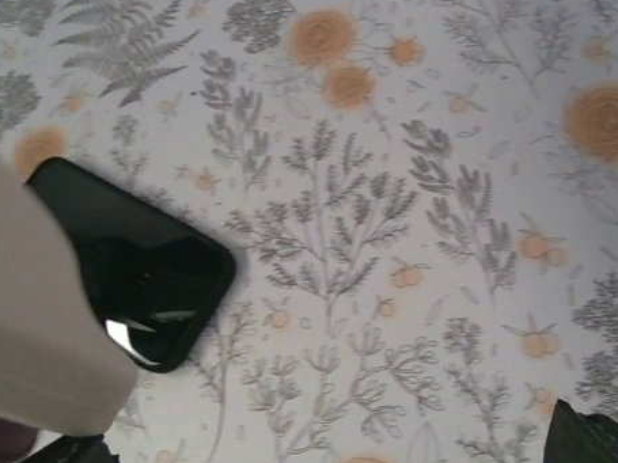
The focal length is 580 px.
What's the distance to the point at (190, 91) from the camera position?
367 millimetres
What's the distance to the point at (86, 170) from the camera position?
367 millimetres
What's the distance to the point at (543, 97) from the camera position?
302 millimetres
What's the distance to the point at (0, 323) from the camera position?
89 millimetres
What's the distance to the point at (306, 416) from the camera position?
277 millimetres
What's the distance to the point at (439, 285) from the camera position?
282 millimetres
